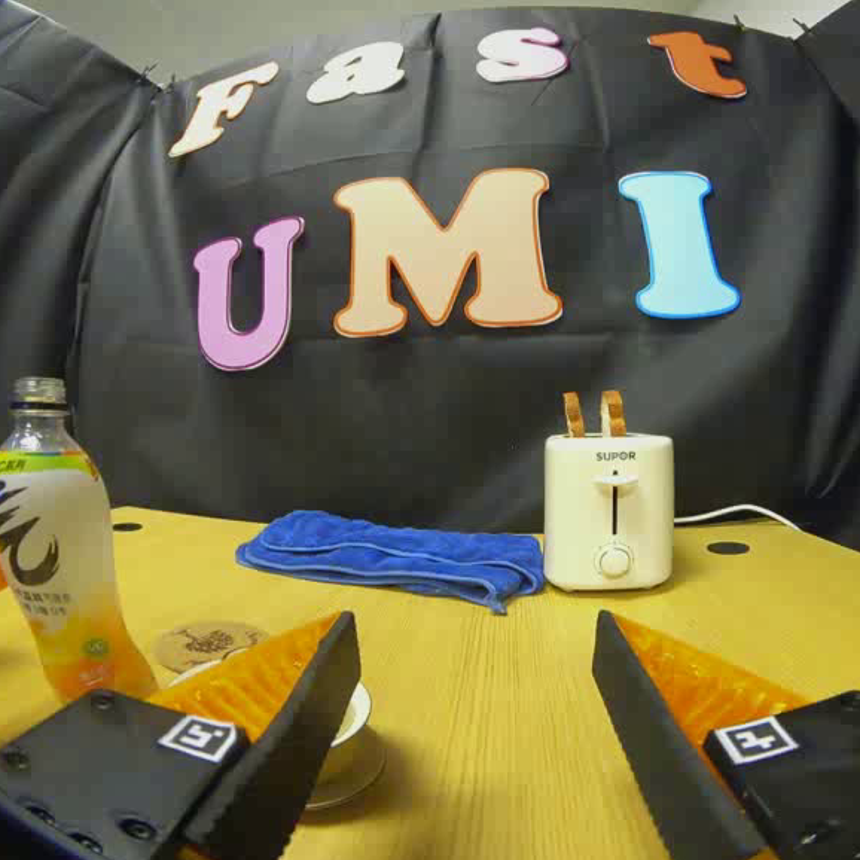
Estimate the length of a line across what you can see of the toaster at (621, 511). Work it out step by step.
True size ≈ 12.0 cm
Endpoints: (543, 511), (673, 511)
Size in pixels = 673 − 543 = 130 px
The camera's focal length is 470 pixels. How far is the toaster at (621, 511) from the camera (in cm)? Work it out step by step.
Distance = focal length × true size / size in pixels = 470 × 12.0 / 130 = 43.4 cm
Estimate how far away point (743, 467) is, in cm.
63.4
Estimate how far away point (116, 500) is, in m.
0.786
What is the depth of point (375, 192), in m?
0.791
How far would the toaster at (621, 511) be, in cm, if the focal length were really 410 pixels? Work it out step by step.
Distance = focal length × true size / size in pixels = 410 × 12.0 / 130 = 37.8 cm
